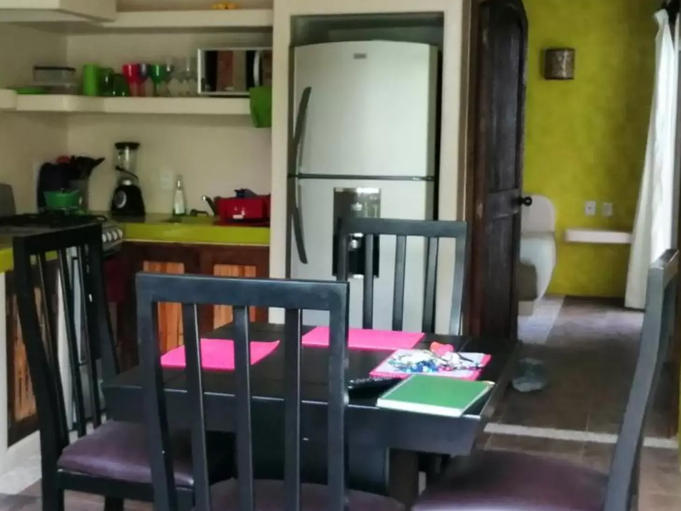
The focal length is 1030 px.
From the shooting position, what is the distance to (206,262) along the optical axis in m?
4.66

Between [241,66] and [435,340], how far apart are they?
8.28 feet

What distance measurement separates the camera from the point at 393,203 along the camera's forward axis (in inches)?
169

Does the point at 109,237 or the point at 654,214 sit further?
the point at 654,214

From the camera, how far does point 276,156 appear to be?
14.6ft

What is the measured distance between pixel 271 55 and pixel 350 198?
89 cm

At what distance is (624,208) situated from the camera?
7605mm

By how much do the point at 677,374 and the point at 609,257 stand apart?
279 cm

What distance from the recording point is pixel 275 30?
4426 mm

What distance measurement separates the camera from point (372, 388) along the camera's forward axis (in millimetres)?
2291

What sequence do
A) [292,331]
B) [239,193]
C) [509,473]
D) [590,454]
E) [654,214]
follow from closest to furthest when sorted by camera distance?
[292,331] → [509,473] → [590,454] → [239,193] → [654,214]

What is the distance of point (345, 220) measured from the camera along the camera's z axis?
3.23 metres

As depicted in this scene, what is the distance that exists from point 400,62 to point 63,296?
1954 mm

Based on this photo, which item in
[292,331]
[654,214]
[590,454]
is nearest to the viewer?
[292,331]

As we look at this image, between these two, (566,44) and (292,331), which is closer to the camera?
(292,331)

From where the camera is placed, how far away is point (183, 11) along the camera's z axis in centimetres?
482

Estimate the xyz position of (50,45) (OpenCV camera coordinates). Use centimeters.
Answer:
(-147, -107, 514)

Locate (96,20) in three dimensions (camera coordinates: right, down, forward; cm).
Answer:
(-112, -107, 464)

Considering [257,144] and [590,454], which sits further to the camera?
[257,144]

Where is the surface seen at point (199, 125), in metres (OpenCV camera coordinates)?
(-0.72, -0.66, 5.23)

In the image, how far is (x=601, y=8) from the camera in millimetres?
7461

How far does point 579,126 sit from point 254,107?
140 inches

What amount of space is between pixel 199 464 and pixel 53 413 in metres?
0.80
